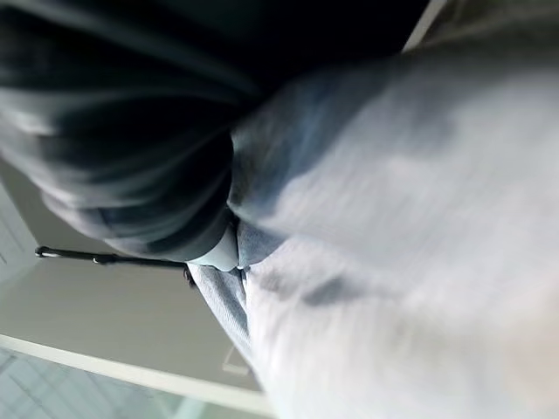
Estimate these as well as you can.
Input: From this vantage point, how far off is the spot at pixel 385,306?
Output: ~78 millimetres.
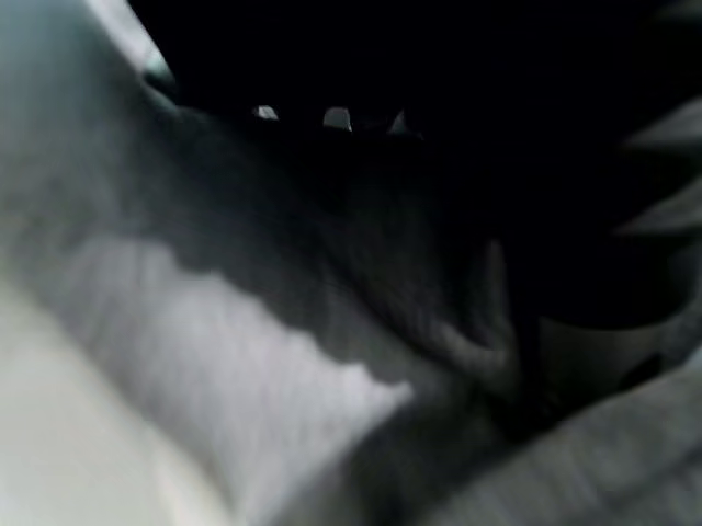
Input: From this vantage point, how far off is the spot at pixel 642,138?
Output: ~87 millimetres.
